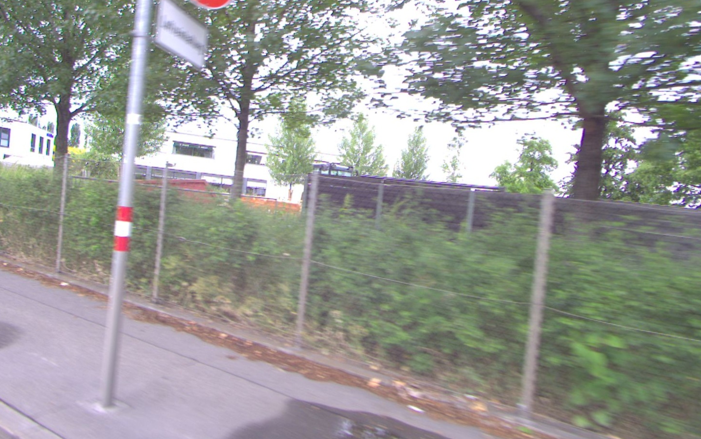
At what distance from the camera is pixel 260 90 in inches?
305

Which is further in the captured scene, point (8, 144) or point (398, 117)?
point (8, 144)

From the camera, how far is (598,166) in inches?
206

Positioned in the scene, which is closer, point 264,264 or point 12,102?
point 264,264

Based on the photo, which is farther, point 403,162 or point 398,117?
point 403,162

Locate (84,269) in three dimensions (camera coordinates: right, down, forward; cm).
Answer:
(-360, 66, 623)

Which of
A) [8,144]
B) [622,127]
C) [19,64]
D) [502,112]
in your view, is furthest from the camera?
[8,144]

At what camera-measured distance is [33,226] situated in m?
7.24

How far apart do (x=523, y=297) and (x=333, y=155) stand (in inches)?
1997

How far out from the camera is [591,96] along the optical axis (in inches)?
126

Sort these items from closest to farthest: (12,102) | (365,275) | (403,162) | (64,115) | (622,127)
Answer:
(365,275) < (622,127) < (12,102) < (64,115) < (403,162)

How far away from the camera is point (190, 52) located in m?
3.36

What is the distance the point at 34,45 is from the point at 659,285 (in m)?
9.29

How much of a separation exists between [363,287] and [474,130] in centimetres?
256

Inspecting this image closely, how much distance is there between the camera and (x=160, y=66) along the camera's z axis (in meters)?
5.34

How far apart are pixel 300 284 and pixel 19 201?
209 inches

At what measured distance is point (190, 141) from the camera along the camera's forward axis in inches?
1903

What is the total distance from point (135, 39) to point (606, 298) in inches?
135

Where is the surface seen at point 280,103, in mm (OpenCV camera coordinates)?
(-1226, -1940, 8214)

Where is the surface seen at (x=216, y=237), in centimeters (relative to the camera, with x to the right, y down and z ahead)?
(-143, 18, 498)

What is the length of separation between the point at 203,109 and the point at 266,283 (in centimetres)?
381

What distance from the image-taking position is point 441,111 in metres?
4.92

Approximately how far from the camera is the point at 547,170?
2328 inches
